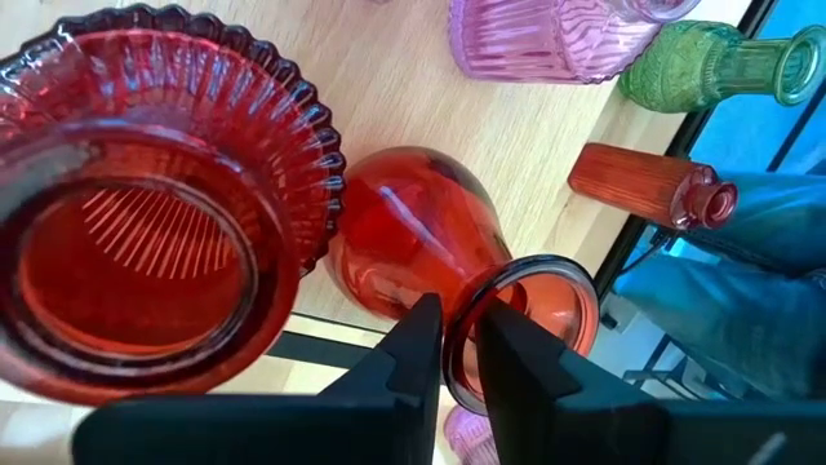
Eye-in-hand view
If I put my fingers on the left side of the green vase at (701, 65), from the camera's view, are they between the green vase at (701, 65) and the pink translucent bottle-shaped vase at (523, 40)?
Yes.
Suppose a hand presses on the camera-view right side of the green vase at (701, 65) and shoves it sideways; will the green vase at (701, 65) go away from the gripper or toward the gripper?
Toward the gripper.
